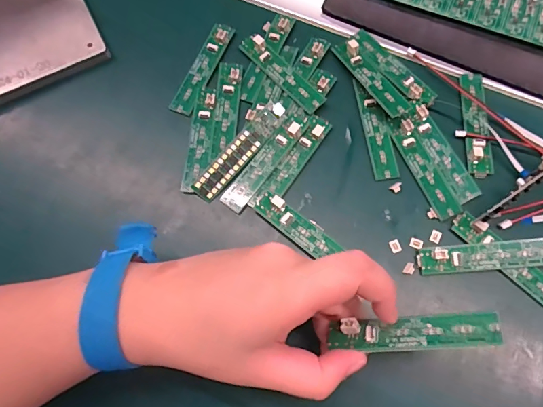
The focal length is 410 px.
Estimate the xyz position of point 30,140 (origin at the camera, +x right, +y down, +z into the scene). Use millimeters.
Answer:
(-175, -47, 316)

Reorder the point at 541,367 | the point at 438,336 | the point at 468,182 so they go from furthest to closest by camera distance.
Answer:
the point at 468,182, the point at 541,367, the point at 438,336

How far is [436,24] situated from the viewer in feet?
1.03

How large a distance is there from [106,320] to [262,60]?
8.34 inches

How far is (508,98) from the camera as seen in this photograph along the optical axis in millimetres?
295

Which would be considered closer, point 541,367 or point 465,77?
point 541,367

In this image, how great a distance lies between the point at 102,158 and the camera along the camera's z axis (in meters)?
0.31

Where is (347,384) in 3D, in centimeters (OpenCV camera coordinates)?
(4.6, 10.8, 24.5)

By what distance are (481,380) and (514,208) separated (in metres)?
0.11

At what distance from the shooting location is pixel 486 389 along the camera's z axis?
0.24 meters

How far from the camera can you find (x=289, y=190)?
287 mm

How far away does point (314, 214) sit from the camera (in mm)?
282

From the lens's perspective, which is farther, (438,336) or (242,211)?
(242,211)

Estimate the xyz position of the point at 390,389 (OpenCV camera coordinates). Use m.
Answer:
(0.072, 0.112, 0.244)

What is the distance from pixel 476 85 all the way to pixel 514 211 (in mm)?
102

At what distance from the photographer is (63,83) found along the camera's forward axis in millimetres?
327

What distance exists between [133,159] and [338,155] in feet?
0.48

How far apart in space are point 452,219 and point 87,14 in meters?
0.32

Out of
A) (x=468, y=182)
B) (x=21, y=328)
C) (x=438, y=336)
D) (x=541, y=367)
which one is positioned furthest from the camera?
(x=468, y=182)

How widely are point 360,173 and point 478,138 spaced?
3.49 inches

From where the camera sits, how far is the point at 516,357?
242mm

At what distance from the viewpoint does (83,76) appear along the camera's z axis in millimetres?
327

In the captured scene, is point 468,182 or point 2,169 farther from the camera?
point 2,169
